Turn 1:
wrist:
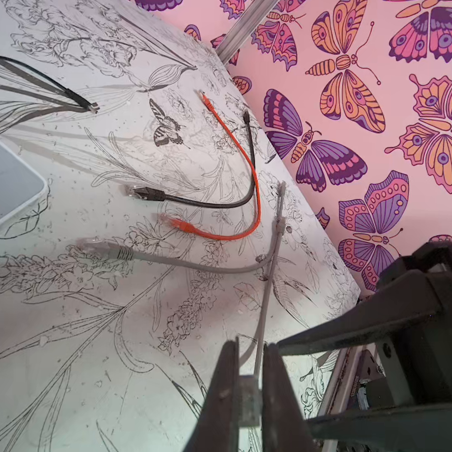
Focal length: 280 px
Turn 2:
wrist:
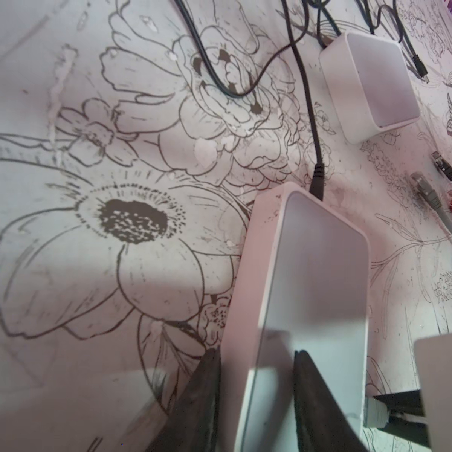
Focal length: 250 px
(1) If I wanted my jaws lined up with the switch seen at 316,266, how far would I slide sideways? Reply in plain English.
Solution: Best guess: 1.0 in to the right.
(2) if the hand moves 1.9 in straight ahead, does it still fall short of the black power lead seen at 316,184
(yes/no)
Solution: Yes.
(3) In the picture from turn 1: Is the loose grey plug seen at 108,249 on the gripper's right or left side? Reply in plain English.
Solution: Left, judging by the image.
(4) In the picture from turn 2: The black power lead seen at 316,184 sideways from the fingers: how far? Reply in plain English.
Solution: Around 1.4 in to the right.
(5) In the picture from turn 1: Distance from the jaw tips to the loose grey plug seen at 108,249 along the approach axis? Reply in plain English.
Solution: The loose grey plug seen at 108,249 is 5.4 in ahead.
